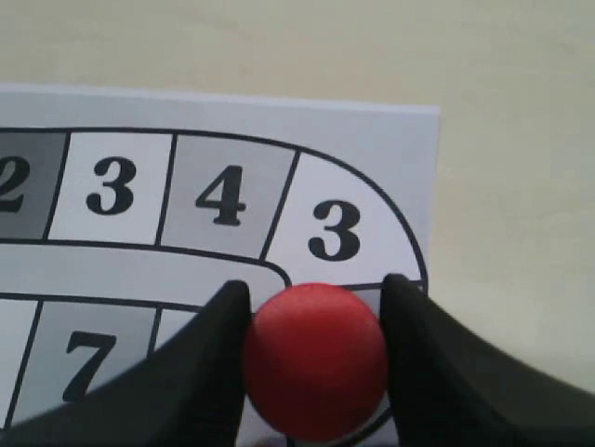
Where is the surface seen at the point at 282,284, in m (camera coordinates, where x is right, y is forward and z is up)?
(-0.005, 0.165, -0.029)

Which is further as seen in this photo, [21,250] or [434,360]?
[21,250]

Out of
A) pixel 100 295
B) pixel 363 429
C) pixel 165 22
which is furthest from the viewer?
pixel 165 22

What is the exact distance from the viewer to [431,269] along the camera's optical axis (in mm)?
161

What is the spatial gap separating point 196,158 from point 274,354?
10.0 centimetres

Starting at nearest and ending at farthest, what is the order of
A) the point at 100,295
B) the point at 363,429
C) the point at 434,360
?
1. the point at 434,360
2. the point at 363,429
3. the point at 100,295

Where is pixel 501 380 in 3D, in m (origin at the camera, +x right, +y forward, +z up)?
(0.030, 0.068, -0.026)

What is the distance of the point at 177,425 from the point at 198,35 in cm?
17.6

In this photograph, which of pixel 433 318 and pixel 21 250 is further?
pixel 21 250

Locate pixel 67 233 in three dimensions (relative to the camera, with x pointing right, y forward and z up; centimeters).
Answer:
(-8.9, 18.0, -1.1)

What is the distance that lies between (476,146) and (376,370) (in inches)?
4.09

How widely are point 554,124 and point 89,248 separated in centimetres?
18.1

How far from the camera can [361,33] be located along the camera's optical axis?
0.630 ft

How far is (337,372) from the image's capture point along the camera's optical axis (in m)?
0.102

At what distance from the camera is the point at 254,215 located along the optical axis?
6.83 inches

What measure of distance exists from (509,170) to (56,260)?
0.173 meters

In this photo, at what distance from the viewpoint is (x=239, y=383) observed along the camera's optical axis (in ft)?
0.341

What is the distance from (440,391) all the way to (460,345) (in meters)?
0.011

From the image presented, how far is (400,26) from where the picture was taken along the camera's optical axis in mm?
191

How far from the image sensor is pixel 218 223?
0.571 ft

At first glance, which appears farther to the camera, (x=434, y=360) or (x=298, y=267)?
(x=298, y=267)

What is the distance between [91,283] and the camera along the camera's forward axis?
0.173 m

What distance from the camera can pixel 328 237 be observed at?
168mm
